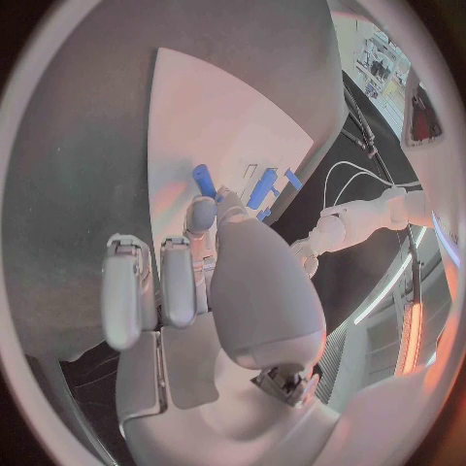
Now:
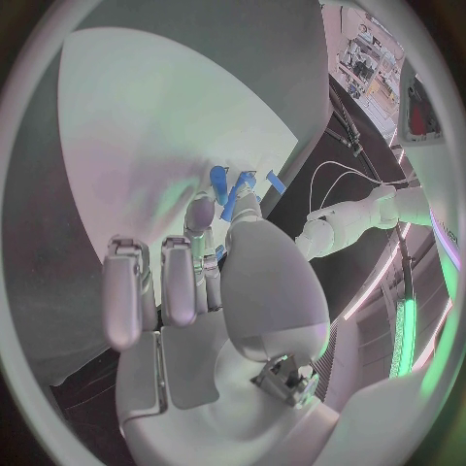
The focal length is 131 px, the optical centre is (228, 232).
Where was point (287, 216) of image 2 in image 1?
[302, 212]
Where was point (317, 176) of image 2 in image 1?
[332, 175]
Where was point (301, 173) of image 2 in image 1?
[317, 171]
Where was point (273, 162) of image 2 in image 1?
[290, 161]
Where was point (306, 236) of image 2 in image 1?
[319, 230]
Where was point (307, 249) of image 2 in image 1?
[319, 244]
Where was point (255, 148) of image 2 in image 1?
[277, 149]
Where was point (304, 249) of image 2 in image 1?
[316, 243]
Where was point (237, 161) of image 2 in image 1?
[260, 159]
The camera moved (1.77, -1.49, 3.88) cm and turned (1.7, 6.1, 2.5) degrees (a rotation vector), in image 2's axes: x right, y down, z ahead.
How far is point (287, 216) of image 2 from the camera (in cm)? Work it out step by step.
Match in image 1: (302, 212)
Lens distortion: too large to triangulate
Estimated depth ≈ 69.6 cm
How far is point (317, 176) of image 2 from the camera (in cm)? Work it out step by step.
Match in image 1: (332, 175)
Lens distortion: too large to triangulate
Estimated depth ≈ 56.6 cm
